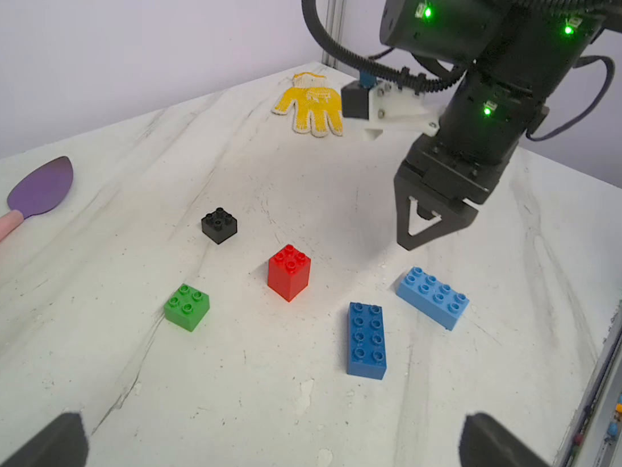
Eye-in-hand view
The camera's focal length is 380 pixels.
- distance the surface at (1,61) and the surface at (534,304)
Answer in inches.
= 29.1
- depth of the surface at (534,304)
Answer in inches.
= 17.8
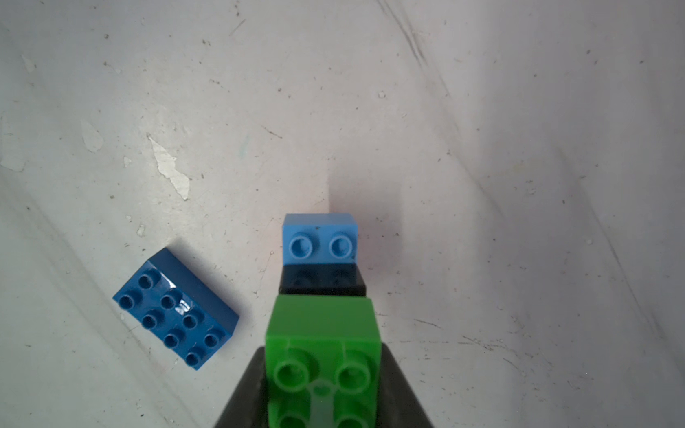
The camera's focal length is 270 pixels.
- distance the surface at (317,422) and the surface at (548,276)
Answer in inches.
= 7.5
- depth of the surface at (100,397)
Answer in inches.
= 7.0
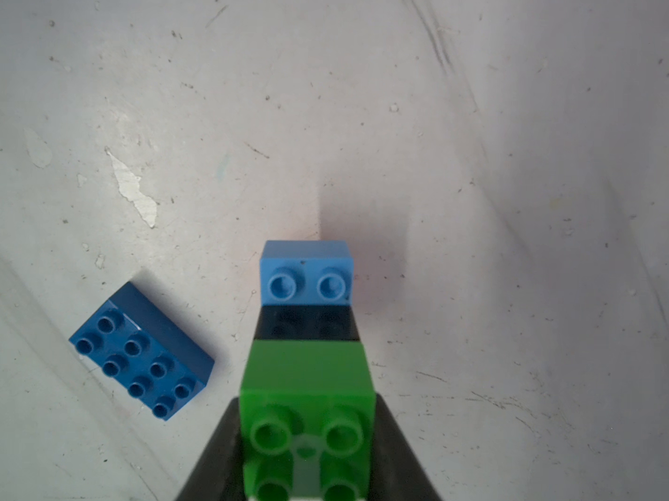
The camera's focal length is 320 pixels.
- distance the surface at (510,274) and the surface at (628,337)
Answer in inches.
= 3.3
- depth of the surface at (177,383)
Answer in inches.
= 6.1
